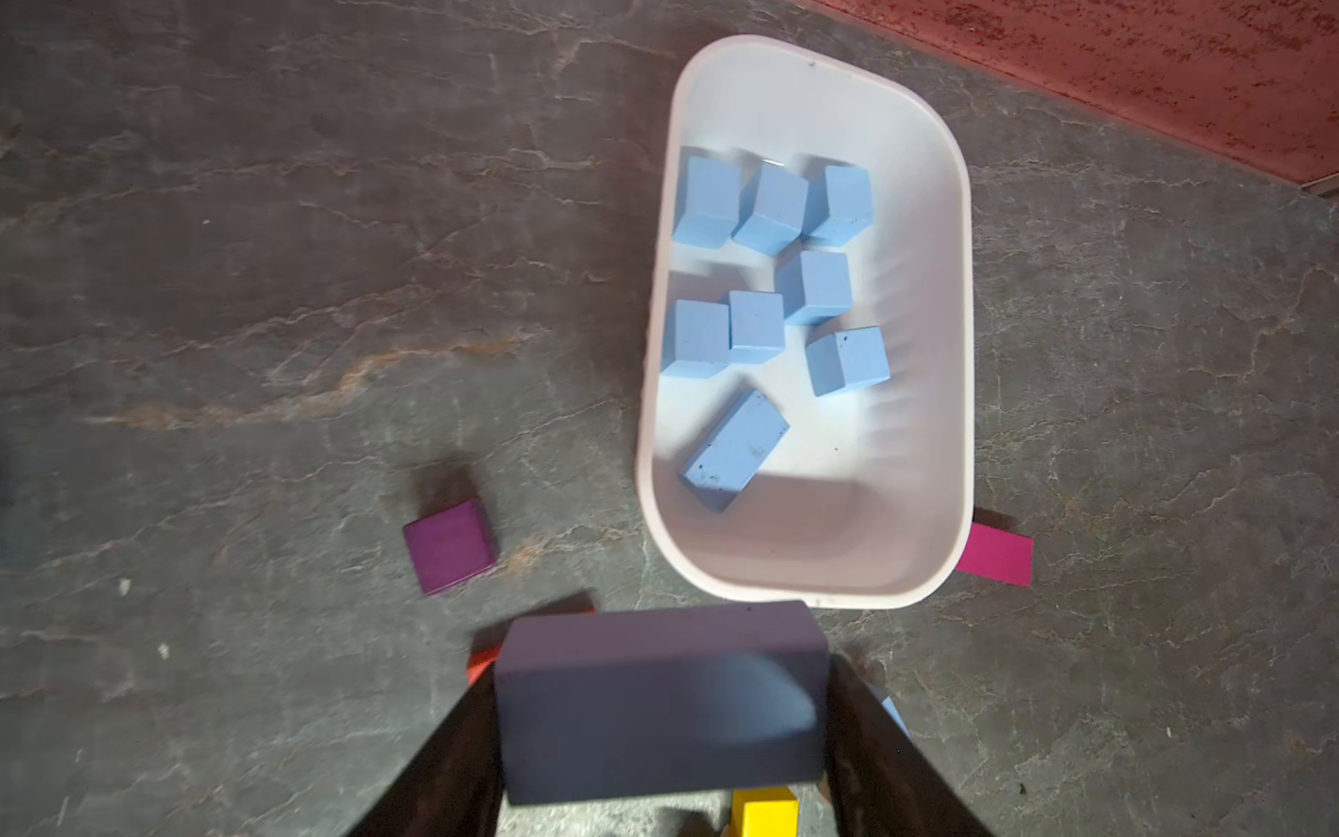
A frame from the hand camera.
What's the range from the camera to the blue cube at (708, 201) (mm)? 245 millimetres
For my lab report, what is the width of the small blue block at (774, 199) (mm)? 34 millimetres
